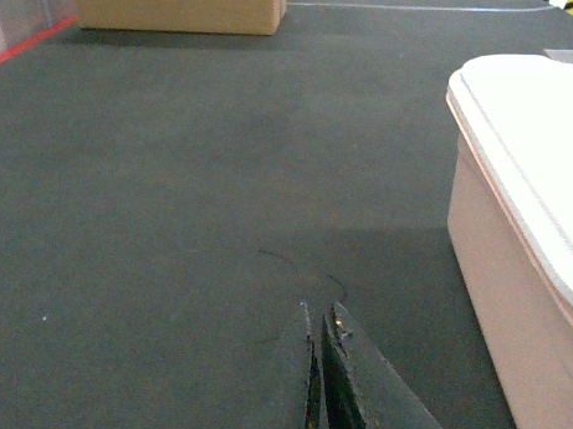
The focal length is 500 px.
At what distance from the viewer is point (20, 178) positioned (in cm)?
57.4

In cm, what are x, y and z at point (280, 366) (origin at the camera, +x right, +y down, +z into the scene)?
(-0.1, 2.5, 8.3)

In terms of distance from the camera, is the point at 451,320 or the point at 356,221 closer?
the point at 451,320

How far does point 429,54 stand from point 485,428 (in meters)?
0.855

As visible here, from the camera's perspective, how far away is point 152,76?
87.3cm

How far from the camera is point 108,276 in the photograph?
1.408 feet

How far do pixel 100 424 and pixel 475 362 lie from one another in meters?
0.257

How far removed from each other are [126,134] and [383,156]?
13.51 inches

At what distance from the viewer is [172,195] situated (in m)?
0.544

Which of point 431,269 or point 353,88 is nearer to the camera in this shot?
point 431,269

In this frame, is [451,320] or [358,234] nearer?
[451,320]

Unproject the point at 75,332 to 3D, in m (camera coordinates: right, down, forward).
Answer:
(-0.161, 0.090, 0.377)

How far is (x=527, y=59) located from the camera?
404 mm

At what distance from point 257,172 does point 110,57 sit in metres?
0.545

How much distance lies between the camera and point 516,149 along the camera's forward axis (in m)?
0.278

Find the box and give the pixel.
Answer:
[513,312]

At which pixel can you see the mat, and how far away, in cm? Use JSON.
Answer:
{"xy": [117, 213], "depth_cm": 51.4}

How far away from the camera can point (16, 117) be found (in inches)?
28.31

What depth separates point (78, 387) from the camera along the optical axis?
1.104 feet
